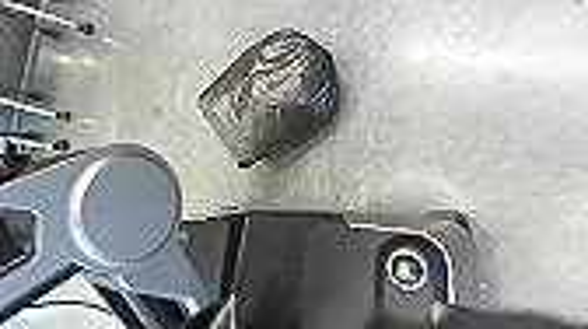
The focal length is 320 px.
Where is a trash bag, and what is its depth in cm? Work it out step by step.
Position in the image: (267, 103)
Endpoints: (217, 134), (330, 58)
Size in pixels = √((330 - 217)² + (134 - 58)²) = 136 px
Physical size ≈ 32.7 cm
Distance = focal length × physical size / size in pixels = 320 × 32.7 / 136 = 76.9 cm
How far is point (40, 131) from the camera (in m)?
2.029
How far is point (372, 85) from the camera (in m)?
0.794
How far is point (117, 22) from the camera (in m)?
1.627
